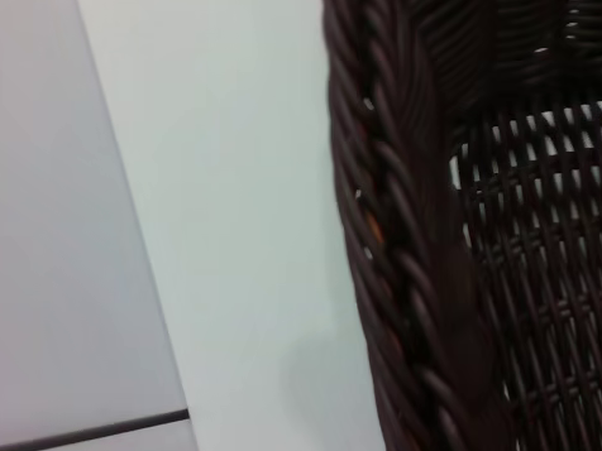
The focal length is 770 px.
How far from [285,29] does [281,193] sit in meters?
0.082

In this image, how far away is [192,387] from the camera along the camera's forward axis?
330 mm

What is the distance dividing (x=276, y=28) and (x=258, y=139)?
0.057 metres

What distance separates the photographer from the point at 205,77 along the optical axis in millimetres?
358

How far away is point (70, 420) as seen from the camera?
0.968ft

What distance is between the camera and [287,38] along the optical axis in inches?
14.54

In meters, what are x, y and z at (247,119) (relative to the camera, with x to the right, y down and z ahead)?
(-0.025, -0.050, 0.358)

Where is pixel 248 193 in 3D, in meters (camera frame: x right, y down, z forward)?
(-0.024, -0.014, 0.350)

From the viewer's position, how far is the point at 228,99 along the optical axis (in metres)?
0.358

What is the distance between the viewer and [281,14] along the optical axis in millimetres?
371

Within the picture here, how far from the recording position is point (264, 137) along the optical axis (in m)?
0.358

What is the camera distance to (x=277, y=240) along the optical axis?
347 mm

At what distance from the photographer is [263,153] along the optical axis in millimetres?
356

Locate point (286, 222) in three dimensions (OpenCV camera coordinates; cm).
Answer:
(-0.7, -0.1, 35.0)
